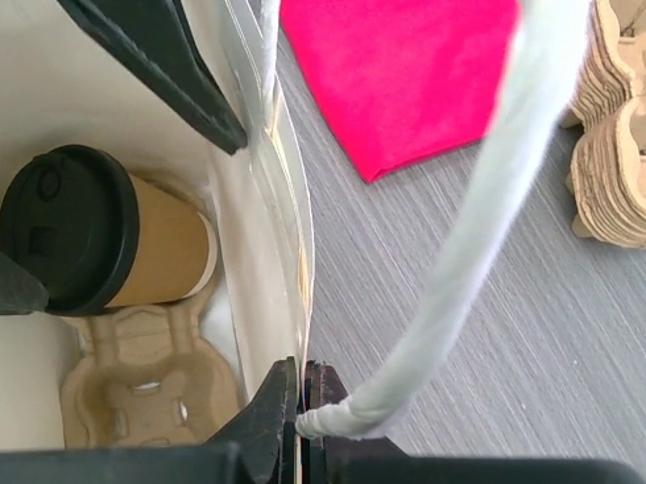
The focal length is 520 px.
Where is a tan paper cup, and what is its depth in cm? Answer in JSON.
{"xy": [102, 238], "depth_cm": 23.5}
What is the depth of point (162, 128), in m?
0.266
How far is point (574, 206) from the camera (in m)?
0.468
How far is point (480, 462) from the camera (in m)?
0.035
